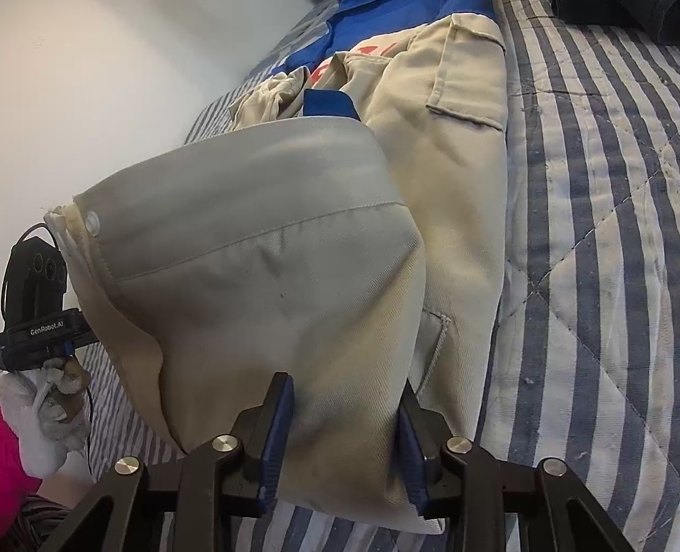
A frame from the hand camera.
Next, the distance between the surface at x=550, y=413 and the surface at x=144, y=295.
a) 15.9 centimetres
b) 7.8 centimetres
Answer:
a
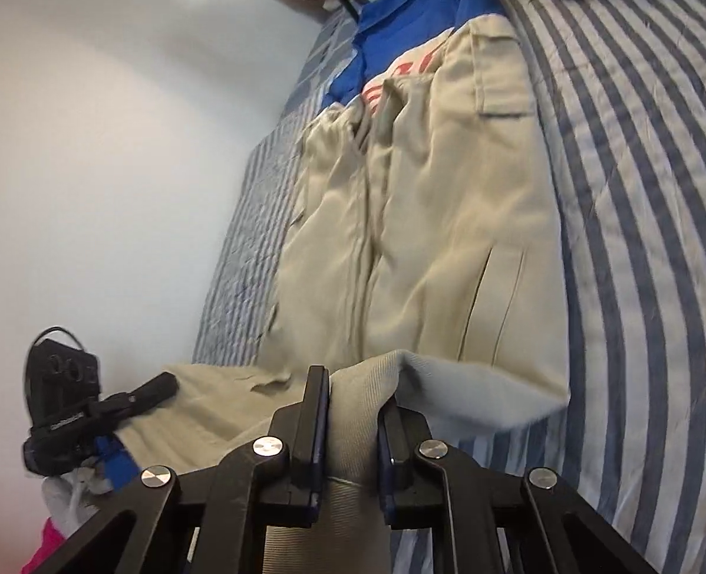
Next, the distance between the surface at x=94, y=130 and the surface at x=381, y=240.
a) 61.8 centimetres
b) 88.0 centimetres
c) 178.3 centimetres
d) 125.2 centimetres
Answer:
a
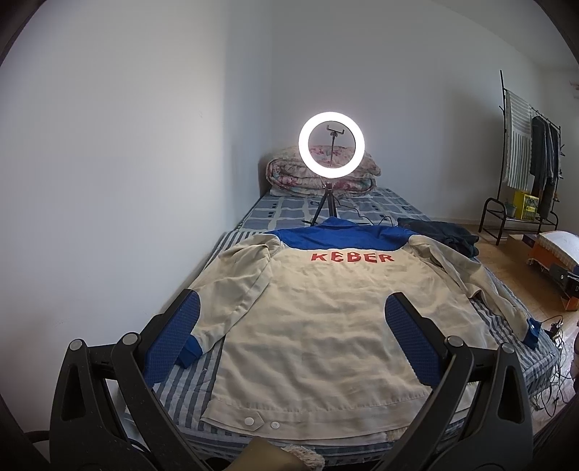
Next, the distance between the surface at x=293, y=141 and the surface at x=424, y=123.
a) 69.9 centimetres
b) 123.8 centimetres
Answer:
b
